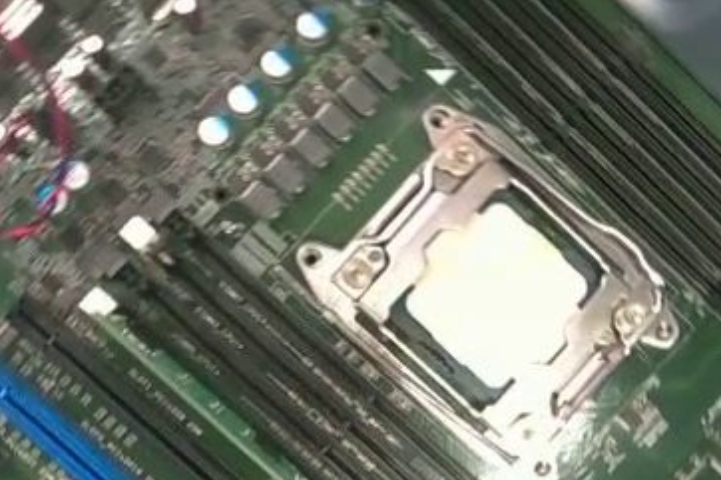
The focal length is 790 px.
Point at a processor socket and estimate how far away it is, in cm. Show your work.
Position in the image: (486, 291)
Opposite edges: (391, 199), (597, 387)
Span in the image = √((597 − 391)² + (387 − 199)²) = 279 px
True span ≈ 8.4 cm
Depth = focal length × true span / span in the image = 790 × 8.4 / 279 = 23.8 cm
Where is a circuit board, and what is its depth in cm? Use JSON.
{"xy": [698, 457], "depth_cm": 24.3}
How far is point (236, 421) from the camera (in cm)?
23.2
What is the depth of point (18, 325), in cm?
22.0
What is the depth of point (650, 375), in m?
0.24
